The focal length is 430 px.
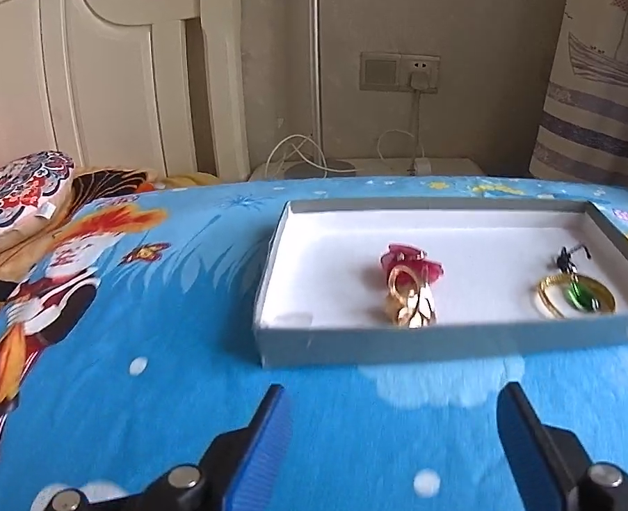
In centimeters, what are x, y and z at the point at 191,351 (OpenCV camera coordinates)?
(-8.3, 6.2, 27.4)

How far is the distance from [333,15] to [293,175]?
0.369 metres

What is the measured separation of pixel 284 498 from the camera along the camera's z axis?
7.17 inches

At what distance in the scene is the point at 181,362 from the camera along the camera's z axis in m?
0.266

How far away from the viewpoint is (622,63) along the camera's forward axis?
52.9 centimetres

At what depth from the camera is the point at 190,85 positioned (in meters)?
0.909

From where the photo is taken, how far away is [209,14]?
786 millimetres

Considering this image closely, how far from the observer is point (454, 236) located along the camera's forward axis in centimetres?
37.0

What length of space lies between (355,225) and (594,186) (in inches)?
13.56

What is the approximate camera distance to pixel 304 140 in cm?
89.7

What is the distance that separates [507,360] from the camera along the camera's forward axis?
0.242 m

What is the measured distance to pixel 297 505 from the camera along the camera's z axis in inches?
7.03

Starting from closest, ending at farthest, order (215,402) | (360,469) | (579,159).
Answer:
(360,469) < (215,402) < (579,159)

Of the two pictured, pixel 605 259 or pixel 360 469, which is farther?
pixel 605 259

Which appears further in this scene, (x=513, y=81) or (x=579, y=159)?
(x=513, y=81)

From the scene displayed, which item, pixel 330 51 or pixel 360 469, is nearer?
pixel 360 469

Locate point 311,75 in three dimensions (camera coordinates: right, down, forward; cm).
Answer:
(-1.6, -37.0, 83.4)

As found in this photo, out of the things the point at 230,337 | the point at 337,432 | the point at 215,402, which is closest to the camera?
the point at 337,432

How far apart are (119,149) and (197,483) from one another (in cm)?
105.9

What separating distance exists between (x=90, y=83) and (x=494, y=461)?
109.1cm

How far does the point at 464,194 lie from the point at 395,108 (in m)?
0.567

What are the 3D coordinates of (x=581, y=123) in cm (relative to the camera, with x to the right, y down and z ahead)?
(44.9, -24.1, 61.2)

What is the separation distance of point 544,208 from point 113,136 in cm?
96.6
